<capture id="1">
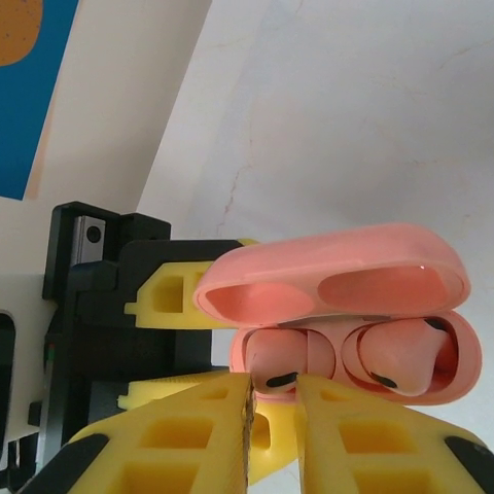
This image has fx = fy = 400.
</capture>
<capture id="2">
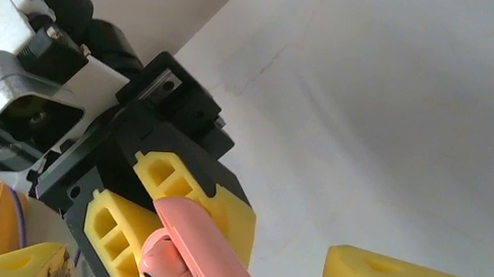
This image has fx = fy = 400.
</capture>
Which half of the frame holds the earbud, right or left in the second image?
left
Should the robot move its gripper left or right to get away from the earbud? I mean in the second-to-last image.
left
